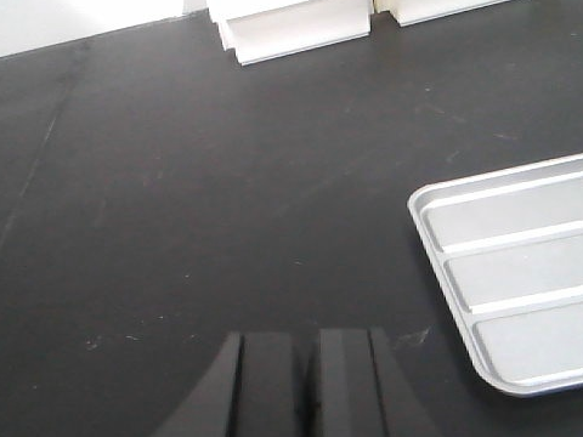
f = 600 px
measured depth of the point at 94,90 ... 0.60 m
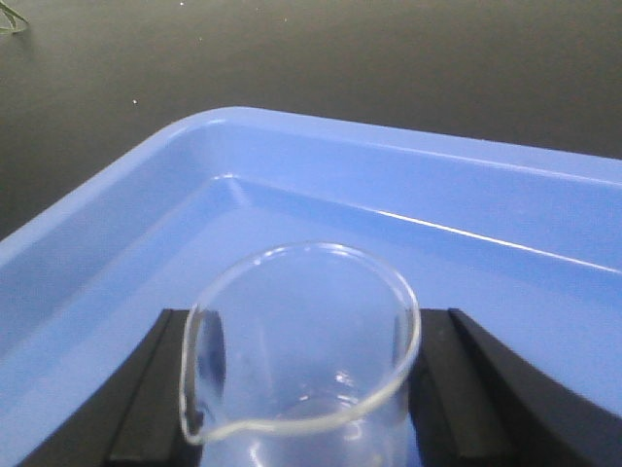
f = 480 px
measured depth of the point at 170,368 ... 0.09 m
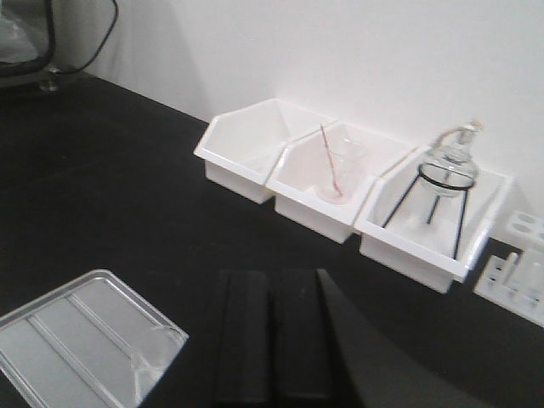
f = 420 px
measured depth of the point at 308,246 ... 0.63 m
